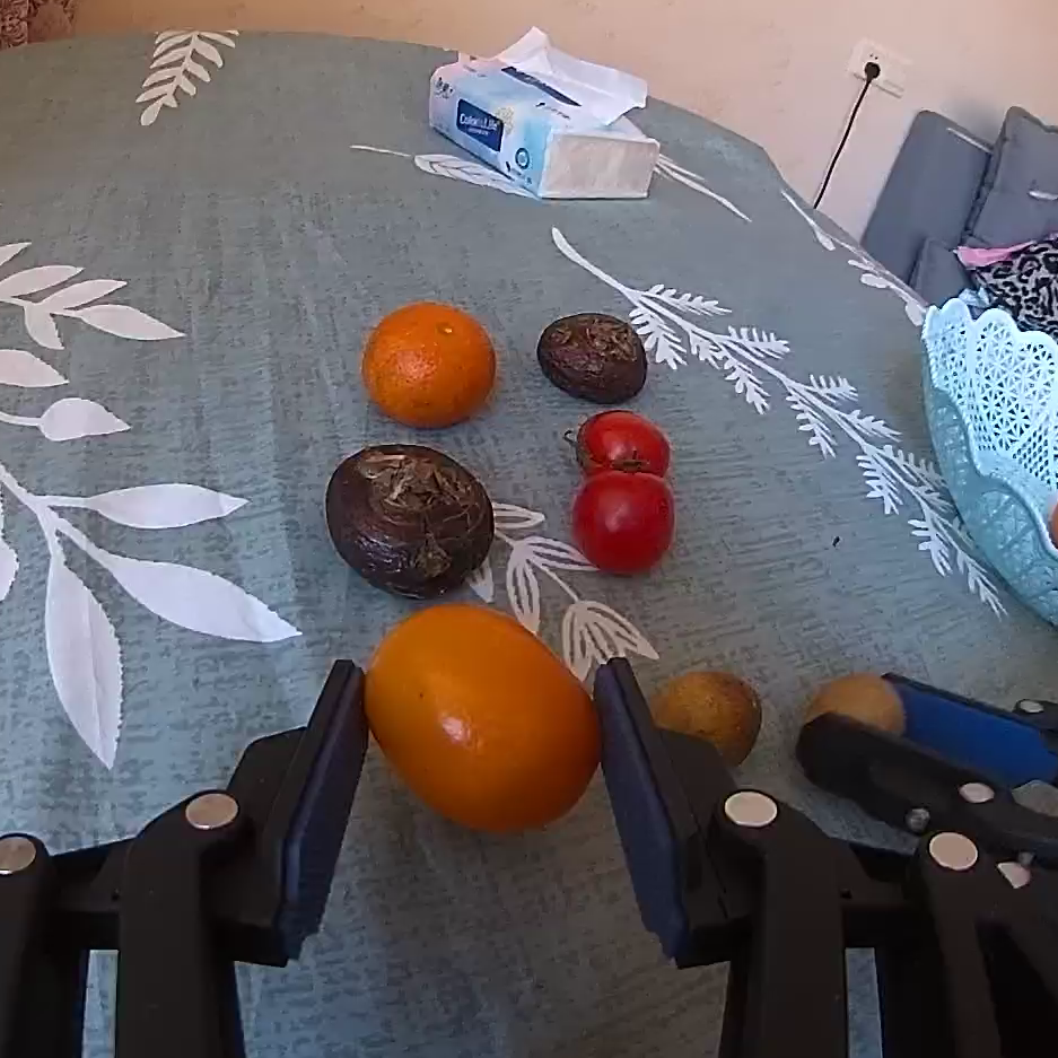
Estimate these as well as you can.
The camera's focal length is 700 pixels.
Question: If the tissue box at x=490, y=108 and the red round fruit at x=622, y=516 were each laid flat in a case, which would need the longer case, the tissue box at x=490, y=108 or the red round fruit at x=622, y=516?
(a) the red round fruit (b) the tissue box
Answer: b

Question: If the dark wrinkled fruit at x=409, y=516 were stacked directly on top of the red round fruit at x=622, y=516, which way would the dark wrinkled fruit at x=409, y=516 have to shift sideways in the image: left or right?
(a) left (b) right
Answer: b

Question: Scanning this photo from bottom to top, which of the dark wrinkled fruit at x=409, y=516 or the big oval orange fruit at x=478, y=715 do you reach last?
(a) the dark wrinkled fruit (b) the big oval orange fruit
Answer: a

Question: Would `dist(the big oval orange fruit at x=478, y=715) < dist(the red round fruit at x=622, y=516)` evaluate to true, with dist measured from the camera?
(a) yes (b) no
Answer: a

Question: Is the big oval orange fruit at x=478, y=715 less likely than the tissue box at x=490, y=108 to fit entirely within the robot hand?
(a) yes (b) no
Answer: b

